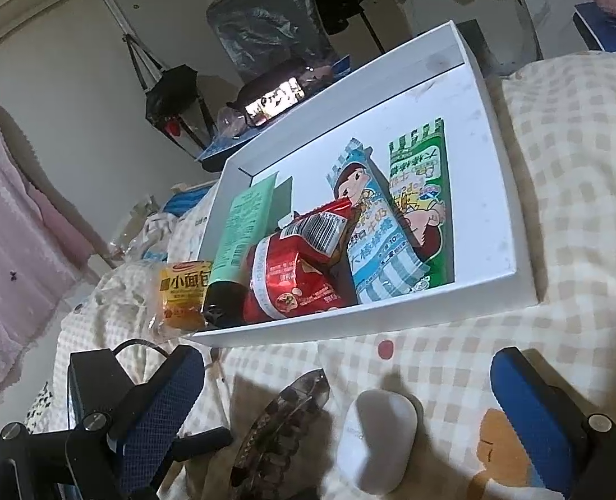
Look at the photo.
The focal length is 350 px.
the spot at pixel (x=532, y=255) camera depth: 12.3 cm.
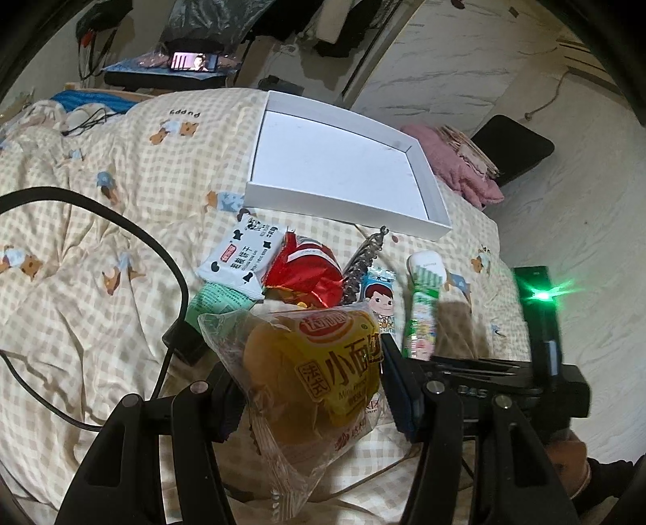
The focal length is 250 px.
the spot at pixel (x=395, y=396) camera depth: 7.9 cm.
